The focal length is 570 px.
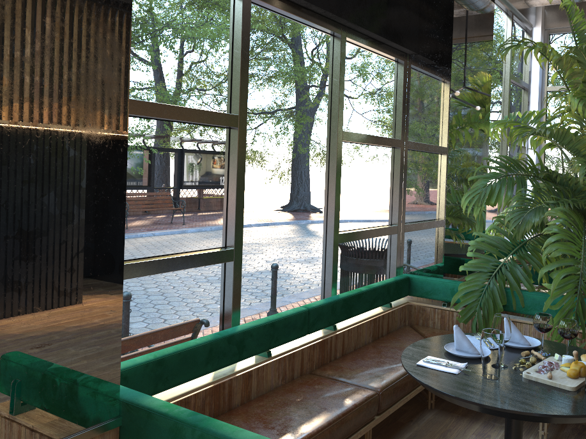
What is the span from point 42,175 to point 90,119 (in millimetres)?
236

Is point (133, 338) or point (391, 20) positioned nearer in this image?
point (133, 338)

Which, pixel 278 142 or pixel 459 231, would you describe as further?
pixel 459 231

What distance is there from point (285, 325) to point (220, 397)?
1.77ft

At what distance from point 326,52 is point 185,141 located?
4.49ft

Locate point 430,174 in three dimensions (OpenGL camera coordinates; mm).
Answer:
(1097, 361, -4451)

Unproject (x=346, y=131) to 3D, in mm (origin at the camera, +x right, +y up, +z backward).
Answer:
(376, 620, -3946)

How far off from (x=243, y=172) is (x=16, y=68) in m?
1.48

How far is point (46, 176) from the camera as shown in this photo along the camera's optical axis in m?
1.77

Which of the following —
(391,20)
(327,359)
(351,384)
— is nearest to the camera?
(351,384)

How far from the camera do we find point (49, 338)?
183 centimetres

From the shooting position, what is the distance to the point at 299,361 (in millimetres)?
3354

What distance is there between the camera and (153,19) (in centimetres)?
256

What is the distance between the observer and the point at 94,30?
185 cm

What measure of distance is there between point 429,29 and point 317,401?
2.98 metres

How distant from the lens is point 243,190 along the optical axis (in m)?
3.05

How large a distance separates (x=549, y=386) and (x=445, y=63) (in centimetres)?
272

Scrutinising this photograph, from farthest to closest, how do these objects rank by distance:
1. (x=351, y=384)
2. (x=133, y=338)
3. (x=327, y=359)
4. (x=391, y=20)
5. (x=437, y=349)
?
(x=391, y=20) → (x=327, y=359) → (x=351, y=384) → (x=437, y=349) → (x=133, y=338)

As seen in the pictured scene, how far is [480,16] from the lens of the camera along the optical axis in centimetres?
476

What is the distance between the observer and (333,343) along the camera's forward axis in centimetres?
365

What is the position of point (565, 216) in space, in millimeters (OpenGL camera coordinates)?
(1867, 13, -3752)

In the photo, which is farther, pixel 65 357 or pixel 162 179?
pixel 162 179

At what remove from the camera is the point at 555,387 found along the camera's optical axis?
7.94 feet
